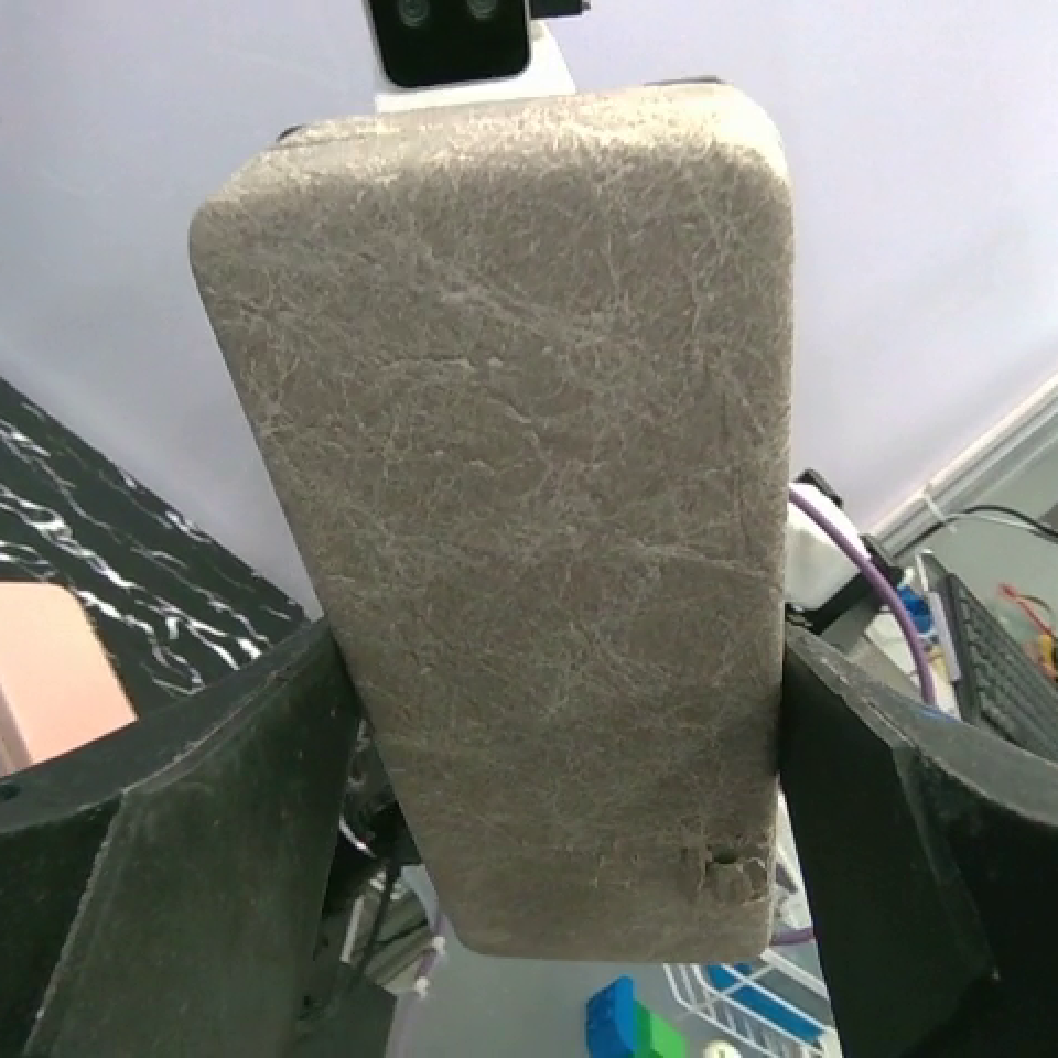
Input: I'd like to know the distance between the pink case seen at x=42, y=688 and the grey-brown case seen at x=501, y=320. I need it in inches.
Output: ~18.9 in.
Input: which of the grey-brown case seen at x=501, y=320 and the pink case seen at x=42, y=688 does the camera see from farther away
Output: The pink case.
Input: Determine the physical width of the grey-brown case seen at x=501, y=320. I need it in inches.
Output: ~2.4 in.
